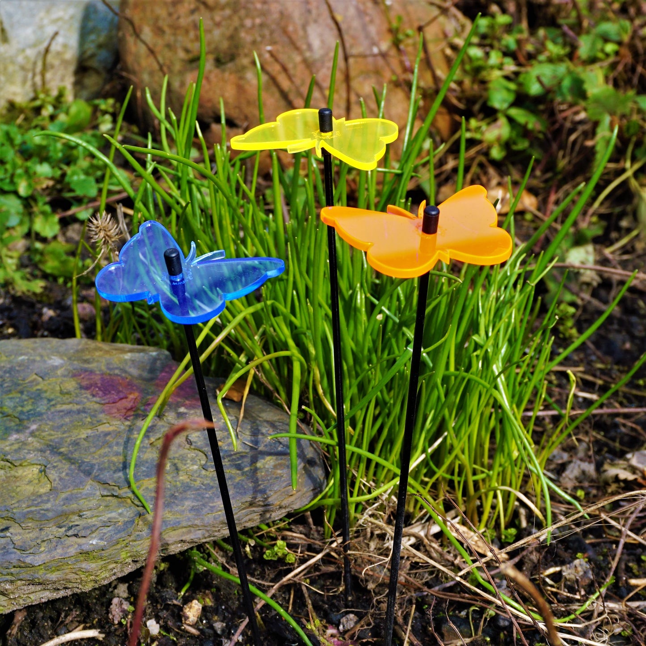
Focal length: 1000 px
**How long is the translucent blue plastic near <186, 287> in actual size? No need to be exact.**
About 10 centimeters.

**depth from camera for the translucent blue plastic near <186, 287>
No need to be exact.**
About 52 centimeters.

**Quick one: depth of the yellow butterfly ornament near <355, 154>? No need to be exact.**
About 54 centimeters.

